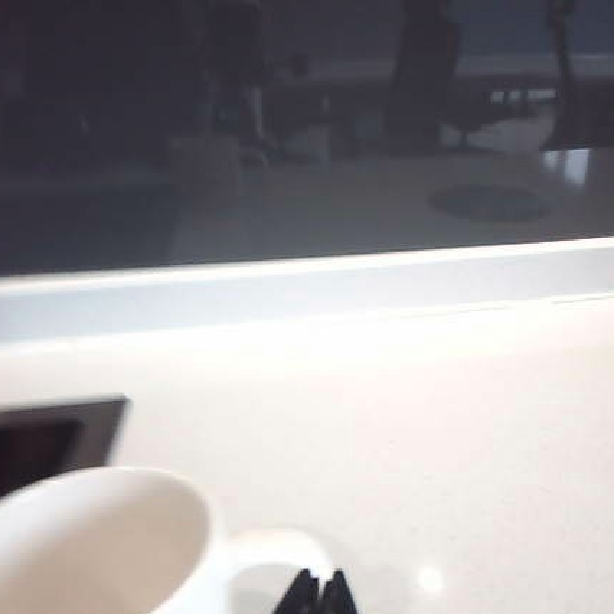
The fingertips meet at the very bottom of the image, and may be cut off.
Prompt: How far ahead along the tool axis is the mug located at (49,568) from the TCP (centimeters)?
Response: 9 centimeters or so.

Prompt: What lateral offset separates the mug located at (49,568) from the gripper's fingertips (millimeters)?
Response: Something like 112 millimeters left.

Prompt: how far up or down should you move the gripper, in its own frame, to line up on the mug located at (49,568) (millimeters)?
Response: The gripper should go 109 millimeters down.

